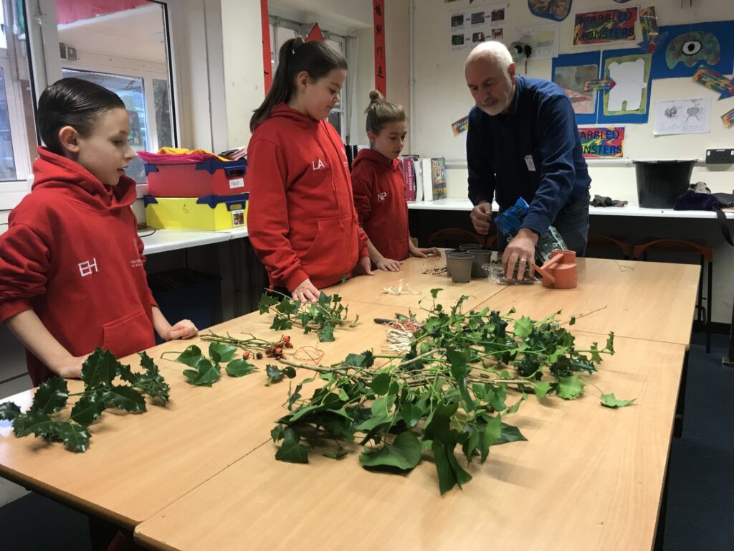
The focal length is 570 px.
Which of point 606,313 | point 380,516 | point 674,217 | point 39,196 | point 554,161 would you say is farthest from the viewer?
point 674,217

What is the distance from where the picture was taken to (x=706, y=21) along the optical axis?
369 centimetres

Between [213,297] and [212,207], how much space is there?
29.7 inches

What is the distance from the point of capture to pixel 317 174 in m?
1.91

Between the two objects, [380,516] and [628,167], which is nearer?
[380,516]

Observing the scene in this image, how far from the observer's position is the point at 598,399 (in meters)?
1.02

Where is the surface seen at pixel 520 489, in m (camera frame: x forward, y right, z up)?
(0.74, 0.20, -0.28)

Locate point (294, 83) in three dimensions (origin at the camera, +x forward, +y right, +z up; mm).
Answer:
(1903, -241, 641)

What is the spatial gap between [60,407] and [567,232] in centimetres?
199

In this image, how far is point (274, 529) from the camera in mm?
667

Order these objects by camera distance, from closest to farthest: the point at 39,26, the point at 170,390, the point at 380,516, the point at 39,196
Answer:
the point at 380,516 < the point at 170,390 < the point at 39,196 < the point at 39,26

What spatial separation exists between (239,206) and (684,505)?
7.56 ft

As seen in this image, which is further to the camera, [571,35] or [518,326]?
[571,35]

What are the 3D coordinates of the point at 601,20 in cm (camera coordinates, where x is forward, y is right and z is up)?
(398, 164, 178)

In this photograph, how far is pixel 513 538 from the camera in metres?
0.64

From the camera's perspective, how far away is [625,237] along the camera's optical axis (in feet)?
13.2

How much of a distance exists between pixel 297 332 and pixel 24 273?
2.02ft

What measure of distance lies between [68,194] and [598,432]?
1.25 metres

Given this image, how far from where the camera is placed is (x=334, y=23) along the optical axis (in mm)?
4379

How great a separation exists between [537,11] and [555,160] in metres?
2.67

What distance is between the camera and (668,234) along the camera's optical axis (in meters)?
4.00

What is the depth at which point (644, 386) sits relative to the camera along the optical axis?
1068 mm

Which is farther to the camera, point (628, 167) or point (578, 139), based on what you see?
point (628, 167)
